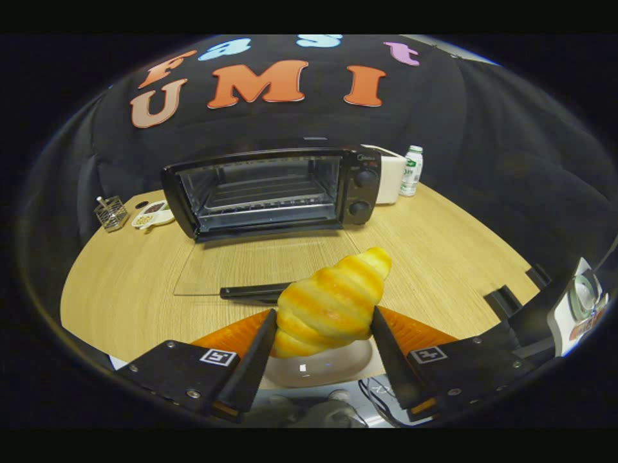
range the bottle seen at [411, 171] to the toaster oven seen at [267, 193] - 41.8 cm
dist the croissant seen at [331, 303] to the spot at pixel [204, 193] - 40.9 cm
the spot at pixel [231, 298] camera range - 24.7 cm
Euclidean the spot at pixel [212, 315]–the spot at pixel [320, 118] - 84.0 cm
